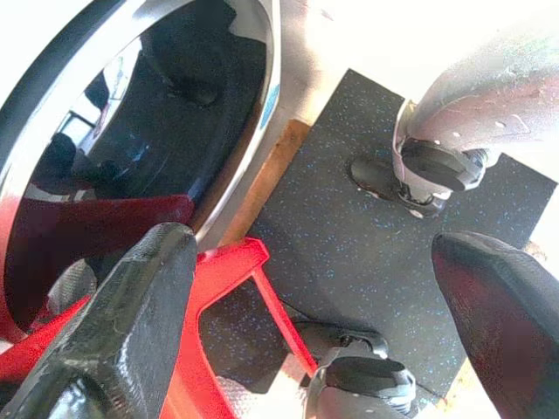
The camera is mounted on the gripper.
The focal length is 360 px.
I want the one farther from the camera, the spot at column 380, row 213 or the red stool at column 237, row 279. The spot at column 380, row 213
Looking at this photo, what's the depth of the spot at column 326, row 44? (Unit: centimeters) 73.3 cm
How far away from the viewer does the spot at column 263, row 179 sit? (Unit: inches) 30.4 in
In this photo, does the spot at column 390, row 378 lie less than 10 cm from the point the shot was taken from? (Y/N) N
